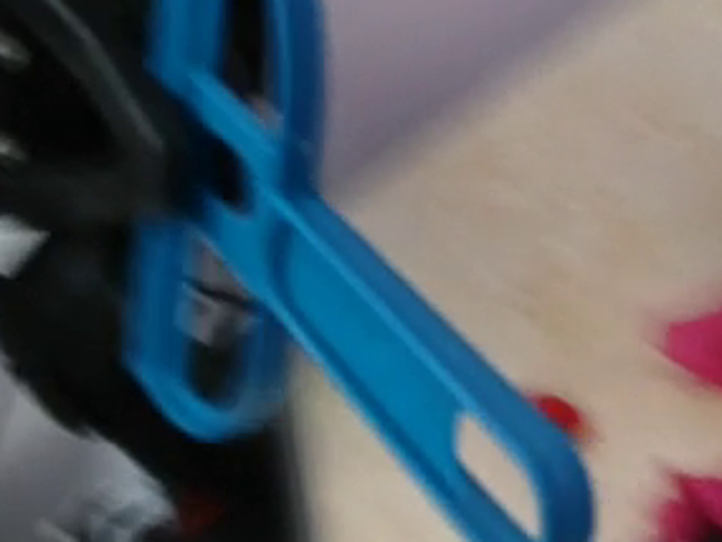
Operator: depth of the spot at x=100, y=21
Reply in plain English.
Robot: From the look of it, the spot at x=100, y=21 is 241 mm from the camera.
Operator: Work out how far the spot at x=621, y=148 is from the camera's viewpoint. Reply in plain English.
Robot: In this image, the depth of the spot at x=621, y=148 is roughly 633 mm.
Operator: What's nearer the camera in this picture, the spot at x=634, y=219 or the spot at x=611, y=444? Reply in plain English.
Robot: Checking the spot at x=634, y=219 against the spot at x=611, y=444, the one with less depth is the spot at x=611, y=444.
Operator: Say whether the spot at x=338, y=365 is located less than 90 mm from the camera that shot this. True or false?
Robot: False
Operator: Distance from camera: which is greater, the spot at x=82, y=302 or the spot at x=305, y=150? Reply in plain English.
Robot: When the spot at x=82, y=302 and the spot at x=305, y=150 are compared by camera distance, the farther is the spot at x=82, y=302.
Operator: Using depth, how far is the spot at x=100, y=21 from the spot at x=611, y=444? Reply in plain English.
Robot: Going straight from the spot at x=100, y=21 to the spot at x=611, y=444 covers 312 mm.
